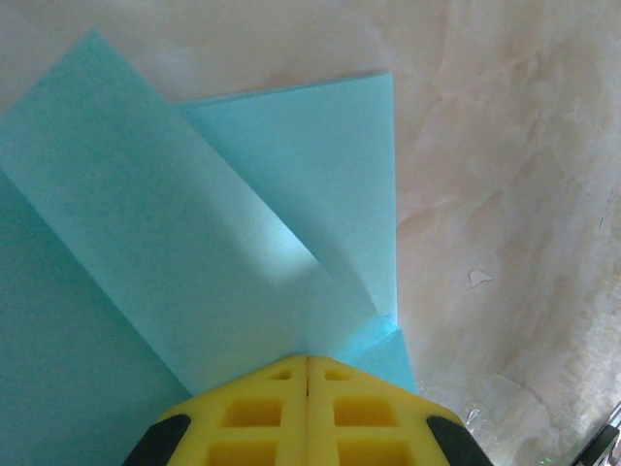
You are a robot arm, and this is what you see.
Question: i need the depth for the bench at (505, 194)
Answer: around 13.0 cm

Question: Tell me whether the spot at (305, 106) is closer to the camera than the spot at (499, 446). (Y/N)
Answer: Y

Question: Could you estimate how far the spot at (565, 437) is from the camera?
Answer: around 27.8 cm

Question: camera to the spot at (176, 254) distance pls
Answer: around 6.5 cm

Question: What distance separates the spot at (329, 274) from the camera?
Answer: around 8.9 cm

